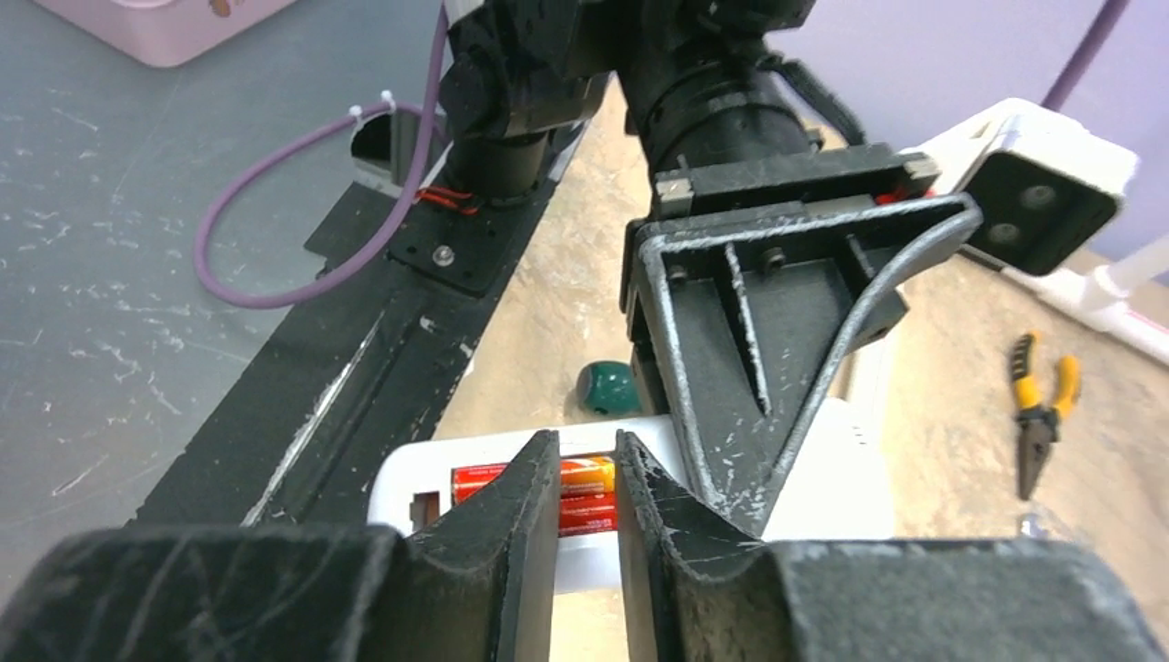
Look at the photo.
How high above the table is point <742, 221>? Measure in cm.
22.1 centimetres.

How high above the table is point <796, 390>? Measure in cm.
20.7 centimetres.

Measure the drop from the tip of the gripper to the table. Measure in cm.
19.6 centimetres.

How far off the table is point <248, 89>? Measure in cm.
0.0 centimetres.

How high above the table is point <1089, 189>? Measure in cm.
24.6 centimetres.

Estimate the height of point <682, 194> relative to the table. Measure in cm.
22.3 centimetres.

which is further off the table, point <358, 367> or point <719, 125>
Point <719, 125>.

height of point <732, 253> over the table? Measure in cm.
21.8 centimetres.

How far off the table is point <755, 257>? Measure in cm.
21.4 centimetres.

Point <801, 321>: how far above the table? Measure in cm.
21.0 centimetres.

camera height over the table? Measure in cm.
33.2 centimetres.

